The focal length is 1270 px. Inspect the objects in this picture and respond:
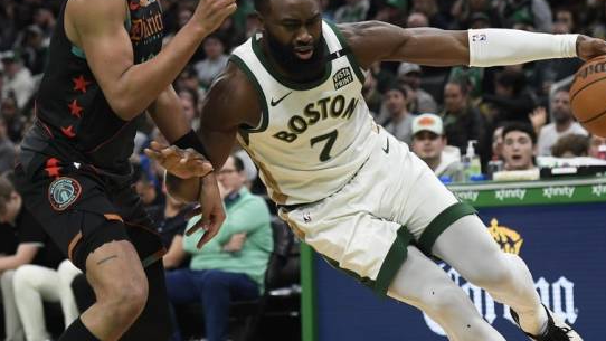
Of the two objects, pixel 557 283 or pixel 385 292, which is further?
pixel 557 283

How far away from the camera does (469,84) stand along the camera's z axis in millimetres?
12436

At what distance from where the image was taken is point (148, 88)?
454 centimetres

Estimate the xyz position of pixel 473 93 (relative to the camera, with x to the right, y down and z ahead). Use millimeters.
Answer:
(1687, -763, 12560)

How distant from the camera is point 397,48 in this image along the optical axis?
525 cm

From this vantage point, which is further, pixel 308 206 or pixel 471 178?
pixel 471 178

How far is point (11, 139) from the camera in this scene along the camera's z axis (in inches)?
601

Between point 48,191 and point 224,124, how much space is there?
0.77 m

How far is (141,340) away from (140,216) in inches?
18.8

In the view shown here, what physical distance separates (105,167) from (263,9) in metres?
0.89

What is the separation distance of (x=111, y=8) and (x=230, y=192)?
571 cm

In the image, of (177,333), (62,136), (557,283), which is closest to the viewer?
(62,136)

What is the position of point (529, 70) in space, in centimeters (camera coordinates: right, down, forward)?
(234, -103, 1311)

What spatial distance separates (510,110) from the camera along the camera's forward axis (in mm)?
12051

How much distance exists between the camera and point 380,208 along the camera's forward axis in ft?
16.7

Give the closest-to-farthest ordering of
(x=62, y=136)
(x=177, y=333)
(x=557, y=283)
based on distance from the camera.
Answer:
(x=62, y=136) < (x=557, y=283) < (x=177, y=333)

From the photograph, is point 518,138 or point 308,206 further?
point 518,138

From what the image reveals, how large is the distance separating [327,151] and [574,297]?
3.99 metres

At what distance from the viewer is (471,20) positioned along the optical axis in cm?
1333

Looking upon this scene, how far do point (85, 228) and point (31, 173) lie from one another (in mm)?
359

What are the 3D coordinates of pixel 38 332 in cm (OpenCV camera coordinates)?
(-220, 135, 1072)

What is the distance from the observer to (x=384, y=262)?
195 inches

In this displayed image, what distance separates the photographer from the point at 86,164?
481 centimetres
